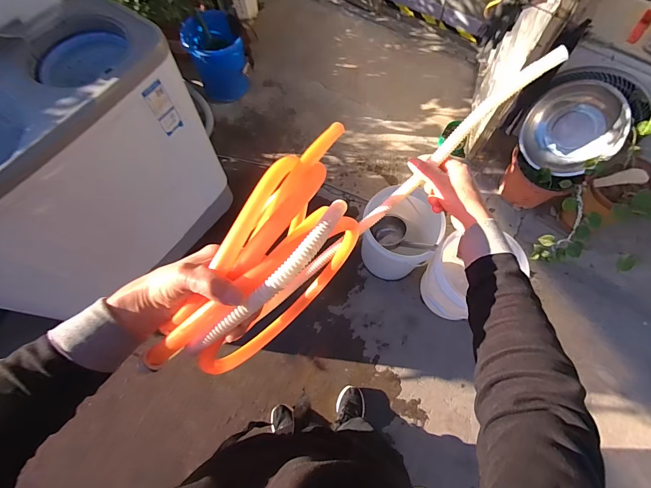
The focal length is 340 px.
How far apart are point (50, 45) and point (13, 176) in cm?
47.5

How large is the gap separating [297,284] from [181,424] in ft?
3.60

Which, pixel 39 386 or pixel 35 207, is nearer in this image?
pixel 39 386

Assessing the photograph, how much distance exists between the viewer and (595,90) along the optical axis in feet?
4.25

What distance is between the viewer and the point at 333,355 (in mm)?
1438

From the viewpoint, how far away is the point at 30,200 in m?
0.85

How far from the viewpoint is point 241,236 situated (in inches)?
12.92

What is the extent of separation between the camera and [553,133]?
4.880 ft

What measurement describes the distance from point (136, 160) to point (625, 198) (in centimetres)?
177.6

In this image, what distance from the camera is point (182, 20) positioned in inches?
66.24

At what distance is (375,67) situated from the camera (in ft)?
6.52

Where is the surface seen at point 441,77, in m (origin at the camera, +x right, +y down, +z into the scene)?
(0.659, -0.944, 1.906)

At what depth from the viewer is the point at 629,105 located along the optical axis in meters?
1.25

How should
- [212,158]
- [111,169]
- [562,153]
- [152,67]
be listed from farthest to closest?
[562,153] > [212,158] > [111,169] > [152,67]

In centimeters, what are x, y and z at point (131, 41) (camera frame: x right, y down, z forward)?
(-49.2, -51.6, 86.7)

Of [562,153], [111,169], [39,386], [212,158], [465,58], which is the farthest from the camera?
[465,58]

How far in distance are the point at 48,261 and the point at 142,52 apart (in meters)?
0.74

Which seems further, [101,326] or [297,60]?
[297,60]

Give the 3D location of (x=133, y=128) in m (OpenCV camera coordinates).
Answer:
(-0.528, -0.318, 0.938)

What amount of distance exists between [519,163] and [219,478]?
1.61 metres

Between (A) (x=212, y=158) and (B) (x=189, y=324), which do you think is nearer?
(B) (x=189, y=324)

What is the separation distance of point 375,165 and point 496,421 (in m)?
1.56

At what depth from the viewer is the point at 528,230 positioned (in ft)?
5.45
